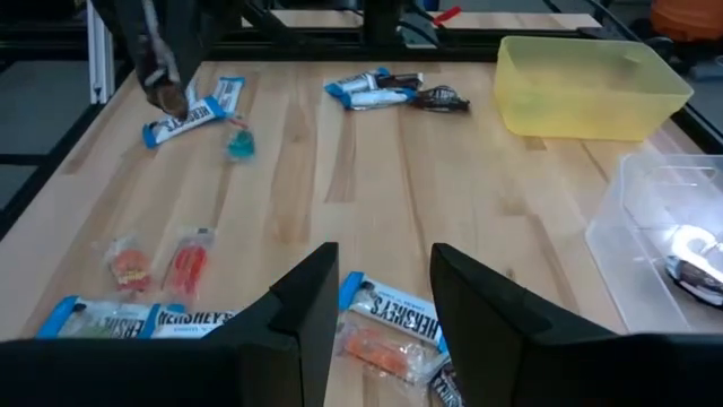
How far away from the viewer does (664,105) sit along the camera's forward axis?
38.7 centimetres

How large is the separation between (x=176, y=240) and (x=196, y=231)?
0.057 feet

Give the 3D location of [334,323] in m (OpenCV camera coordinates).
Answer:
(-0.006, 0.031, 0.094)

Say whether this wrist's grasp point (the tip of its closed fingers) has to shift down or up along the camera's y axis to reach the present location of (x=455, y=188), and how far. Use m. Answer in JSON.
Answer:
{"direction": "up", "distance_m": 0.033}

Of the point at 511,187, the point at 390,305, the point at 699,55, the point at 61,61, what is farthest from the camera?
the point at 699,55

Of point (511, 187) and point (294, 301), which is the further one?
point (511, 187)

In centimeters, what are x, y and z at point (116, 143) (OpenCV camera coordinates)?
(-27.5, -6.7, 41.3)

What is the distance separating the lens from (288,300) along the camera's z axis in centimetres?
7.0

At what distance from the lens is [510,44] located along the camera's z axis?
0.464 metres

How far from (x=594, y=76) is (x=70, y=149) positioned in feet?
2.147

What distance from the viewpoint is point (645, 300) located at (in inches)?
11.05

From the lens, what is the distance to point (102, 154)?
0.400m

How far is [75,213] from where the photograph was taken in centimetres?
34.4

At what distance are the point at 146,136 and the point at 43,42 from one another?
30.5 cm

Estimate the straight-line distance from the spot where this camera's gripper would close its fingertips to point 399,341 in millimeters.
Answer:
183

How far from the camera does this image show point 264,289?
296 mm

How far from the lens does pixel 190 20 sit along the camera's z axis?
0.571ft

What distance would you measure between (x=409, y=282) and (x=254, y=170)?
0.656 ft

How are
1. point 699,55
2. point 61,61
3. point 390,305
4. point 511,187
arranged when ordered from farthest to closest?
1. point 699,55
2. point 61,61
3. point 511,187
4. point 390,305

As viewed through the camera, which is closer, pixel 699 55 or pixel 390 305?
pixel 390 305

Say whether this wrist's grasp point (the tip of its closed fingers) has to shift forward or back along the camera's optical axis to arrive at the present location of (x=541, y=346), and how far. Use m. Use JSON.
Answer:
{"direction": "back", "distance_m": 0.052}

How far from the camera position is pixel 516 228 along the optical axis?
34.2cm

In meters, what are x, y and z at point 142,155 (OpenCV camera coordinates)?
(-0.237, -0.051, 0.400)

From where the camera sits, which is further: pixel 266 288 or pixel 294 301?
pixel 266 288

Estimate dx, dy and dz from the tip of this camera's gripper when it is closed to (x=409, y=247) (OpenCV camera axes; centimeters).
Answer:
(3.3, 2.1, 21.7)

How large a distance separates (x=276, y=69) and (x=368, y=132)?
19.6cm

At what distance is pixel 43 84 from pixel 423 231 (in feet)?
1.849
